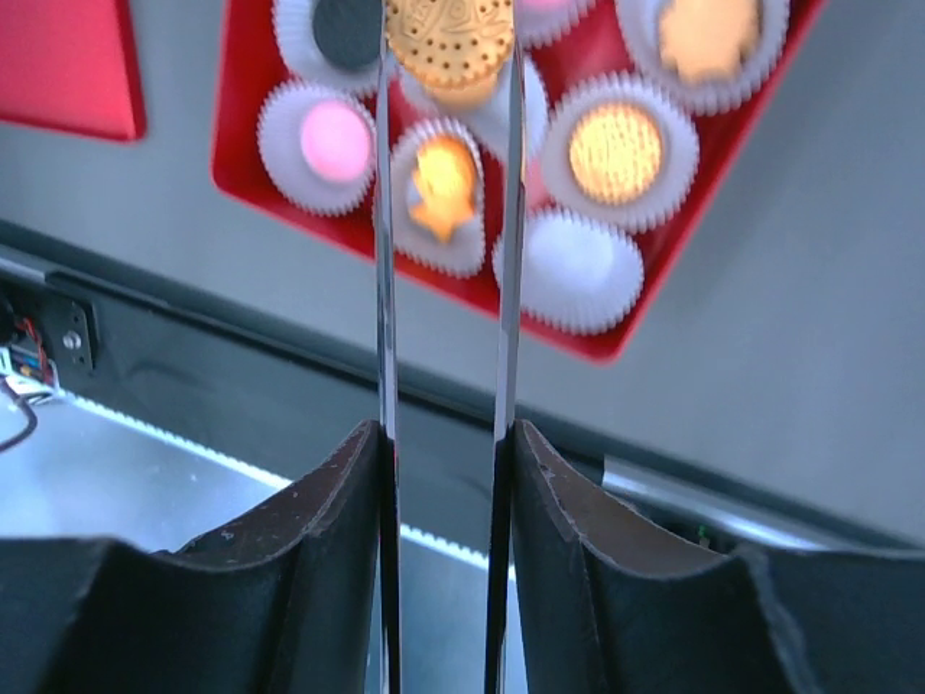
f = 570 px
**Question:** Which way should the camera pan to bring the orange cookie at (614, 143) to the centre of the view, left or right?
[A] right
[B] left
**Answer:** A

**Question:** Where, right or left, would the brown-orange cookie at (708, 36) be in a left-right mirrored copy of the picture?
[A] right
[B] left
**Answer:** B

